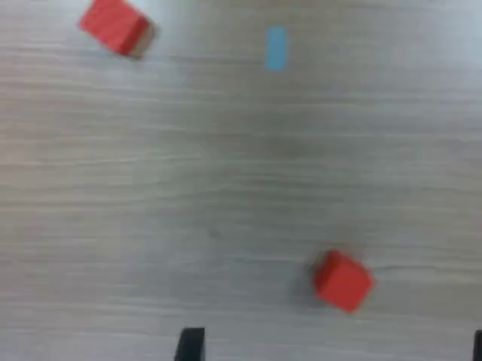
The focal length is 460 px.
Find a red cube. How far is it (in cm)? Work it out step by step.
Pixel: (343, 282)
Opposite edges: (320, 267), (365, 296)
Span in pixels = sqrt((365 - 320)^2 + (296 - 267)^2) = 54 px
Actual span: about 3.4 cm
Distance from the camera = focal length * actual span / span in pixels = 460 * 3.4 / 54 = 29.0 cm
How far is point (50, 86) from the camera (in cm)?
28.4
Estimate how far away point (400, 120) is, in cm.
28.5
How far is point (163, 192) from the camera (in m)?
0.30
